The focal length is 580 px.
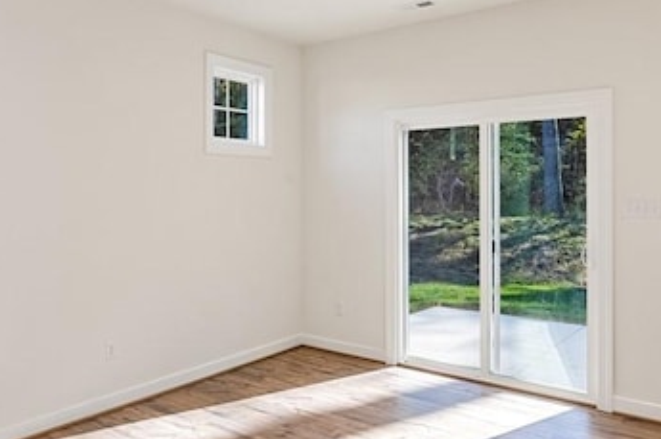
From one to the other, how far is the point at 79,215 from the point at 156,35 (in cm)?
141

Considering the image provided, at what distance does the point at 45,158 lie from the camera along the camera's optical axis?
340 centimetres

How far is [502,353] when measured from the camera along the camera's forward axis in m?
4.47

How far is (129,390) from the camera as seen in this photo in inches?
154

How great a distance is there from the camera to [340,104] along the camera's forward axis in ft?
17.1

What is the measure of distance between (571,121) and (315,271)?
2.51m

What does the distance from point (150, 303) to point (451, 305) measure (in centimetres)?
236

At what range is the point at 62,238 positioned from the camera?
138 inches

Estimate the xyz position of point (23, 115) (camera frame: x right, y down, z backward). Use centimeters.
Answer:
(-179, -60, -329)

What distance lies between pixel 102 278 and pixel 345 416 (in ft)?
5.98

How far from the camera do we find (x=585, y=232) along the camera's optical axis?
408 cm

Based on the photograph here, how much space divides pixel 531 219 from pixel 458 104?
3.39 feet

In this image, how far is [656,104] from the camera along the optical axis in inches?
148

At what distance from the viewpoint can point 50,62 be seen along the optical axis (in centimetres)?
342

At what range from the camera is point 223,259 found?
464 centimetres

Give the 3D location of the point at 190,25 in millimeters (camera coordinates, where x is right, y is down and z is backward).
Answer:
(-1062, -1464, -4337)

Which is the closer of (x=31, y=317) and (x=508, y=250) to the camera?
(x=31, y=317)

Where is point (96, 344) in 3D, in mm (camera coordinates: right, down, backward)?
(-1533, 815, -3720)

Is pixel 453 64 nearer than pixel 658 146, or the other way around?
pixel 658 146

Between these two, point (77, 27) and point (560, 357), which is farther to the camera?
point (560, 357)

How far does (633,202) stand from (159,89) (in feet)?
10.8
